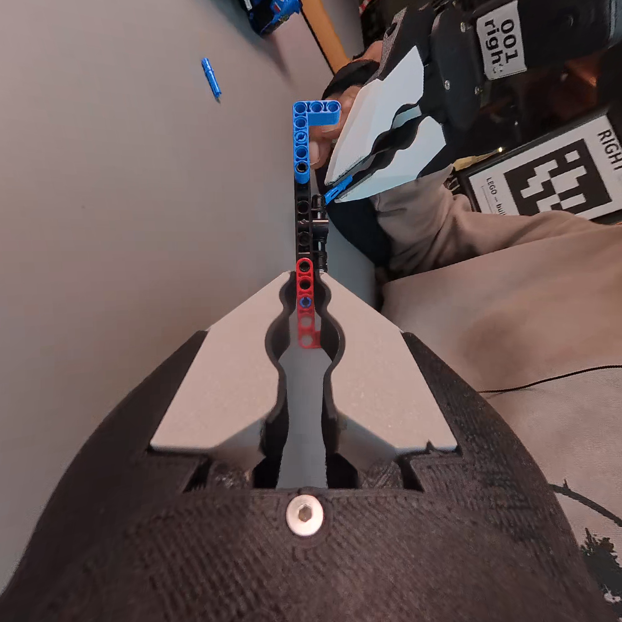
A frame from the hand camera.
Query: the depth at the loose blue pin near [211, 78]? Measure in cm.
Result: 20.5 cm.
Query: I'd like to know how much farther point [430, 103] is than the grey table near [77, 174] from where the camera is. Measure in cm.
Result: 9.6 cm.
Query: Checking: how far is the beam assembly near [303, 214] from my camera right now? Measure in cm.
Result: 14.5 cm.
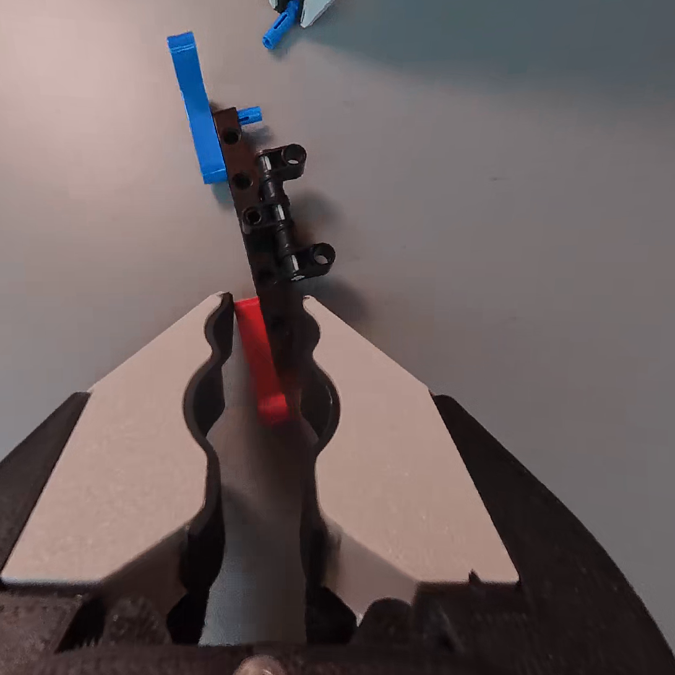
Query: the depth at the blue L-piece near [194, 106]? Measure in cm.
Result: 15.4 cm.
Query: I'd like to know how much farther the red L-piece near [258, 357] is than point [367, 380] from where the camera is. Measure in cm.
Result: 4.1 cm.
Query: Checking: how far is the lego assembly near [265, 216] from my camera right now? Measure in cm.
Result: 14.7 cm.
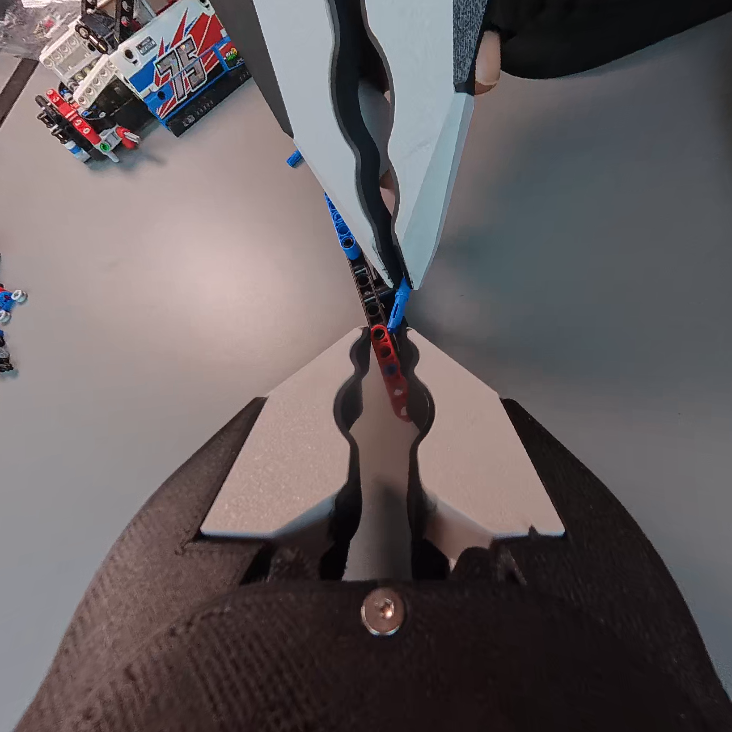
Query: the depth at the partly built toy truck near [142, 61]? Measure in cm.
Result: 25.4 cm.
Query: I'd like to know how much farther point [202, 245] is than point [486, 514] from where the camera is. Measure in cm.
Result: 16.7 cm.
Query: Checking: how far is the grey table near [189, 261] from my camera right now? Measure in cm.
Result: 23.1 cm.
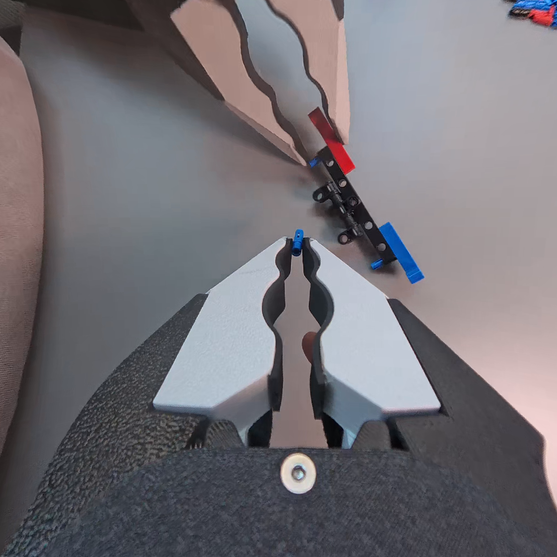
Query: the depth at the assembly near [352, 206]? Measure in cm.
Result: 17.7 cm.
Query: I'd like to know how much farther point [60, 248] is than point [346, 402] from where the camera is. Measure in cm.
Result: 12.0 cm.
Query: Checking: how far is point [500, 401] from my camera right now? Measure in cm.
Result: 6.3 cm.
